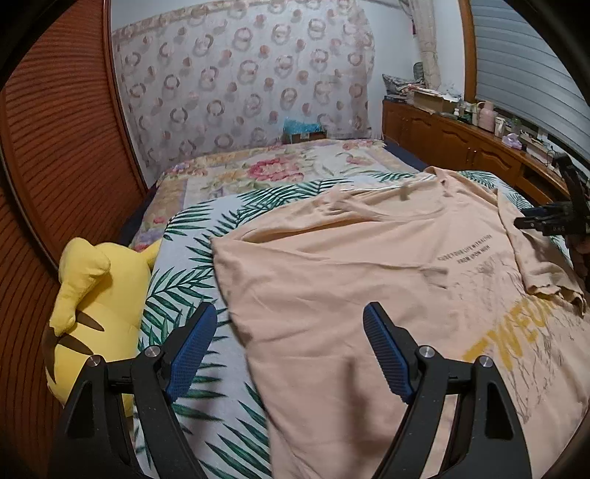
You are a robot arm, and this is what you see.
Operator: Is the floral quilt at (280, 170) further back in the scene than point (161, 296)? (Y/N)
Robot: Y
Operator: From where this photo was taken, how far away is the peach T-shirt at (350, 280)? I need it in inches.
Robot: Close to 7.1 in.
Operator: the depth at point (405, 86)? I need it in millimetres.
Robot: Its depth is about 1403 mm.
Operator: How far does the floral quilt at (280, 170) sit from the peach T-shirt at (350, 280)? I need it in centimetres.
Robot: They're about 93.2 cm apart.
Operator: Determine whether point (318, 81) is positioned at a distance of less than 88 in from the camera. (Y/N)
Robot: Y
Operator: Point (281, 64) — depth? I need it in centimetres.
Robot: I'd say 139.9 cm.
